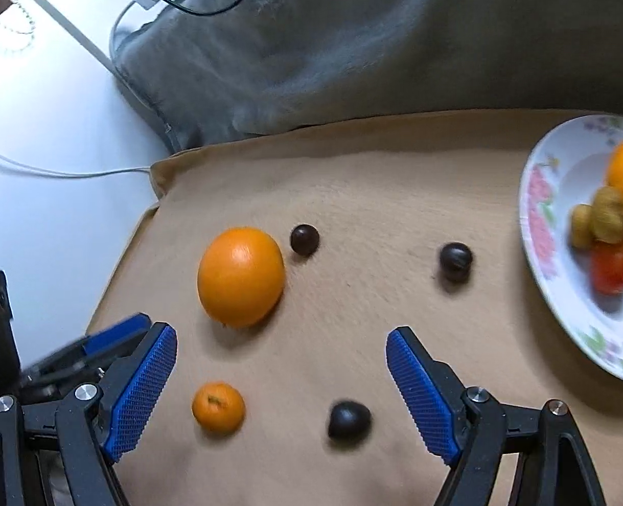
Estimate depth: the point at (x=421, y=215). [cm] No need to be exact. Maybe 21 cm.
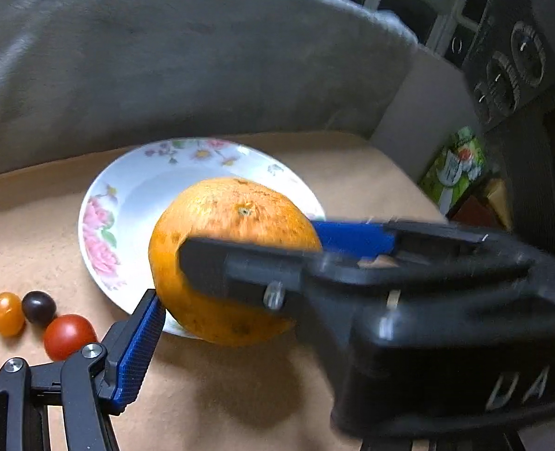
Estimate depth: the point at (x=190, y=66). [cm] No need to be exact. Maybe 20 cm.
